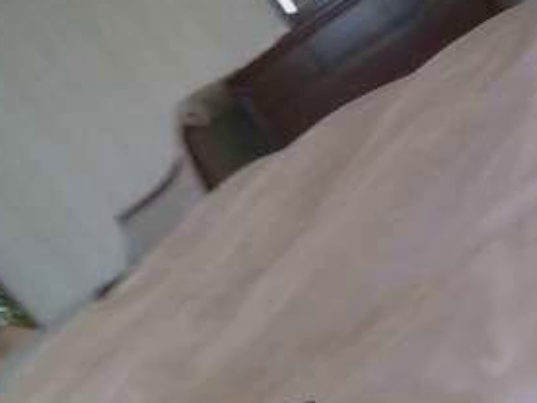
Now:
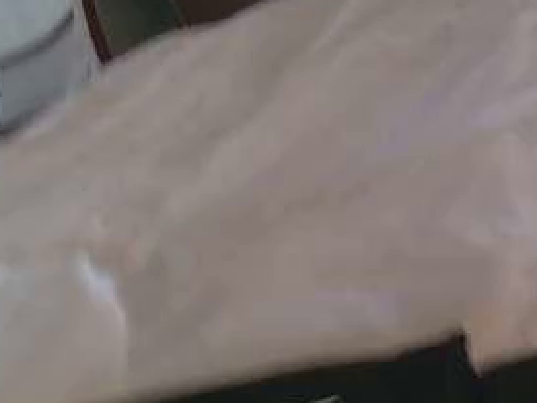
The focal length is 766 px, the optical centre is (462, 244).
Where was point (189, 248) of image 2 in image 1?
out of view
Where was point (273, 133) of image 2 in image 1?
[298, 267]
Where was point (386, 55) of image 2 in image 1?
[410, 159]
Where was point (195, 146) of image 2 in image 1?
[233, 291]
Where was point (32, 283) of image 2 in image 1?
out of view
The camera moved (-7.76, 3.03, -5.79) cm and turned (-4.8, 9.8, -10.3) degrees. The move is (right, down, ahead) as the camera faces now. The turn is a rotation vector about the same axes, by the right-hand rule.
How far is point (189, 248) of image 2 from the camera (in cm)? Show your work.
Match in image 1: out of view, so can't triangulate
Depth by eye ≈ 50.9 cm
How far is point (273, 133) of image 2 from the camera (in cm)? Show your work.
Match in image 1: (298, 267)
Lens distortion: small
Corrected for the turn = (298, 267) rotated by (4.8, -9.8, 10.3) degrees = (159, 159)
Parallax in x = 159 - 273 = -114 px
Pixels from centre = 159 - 462 = -303 px
Depth = (focal length * move right - pixels from centre * move ahead) / parallax = (766 * (-7.76) - (-303) * (-5.79)) / (-114) = (-5944.16 - 1754.37) / (-114) = -7698.53 / (-114) = 67.5 cm
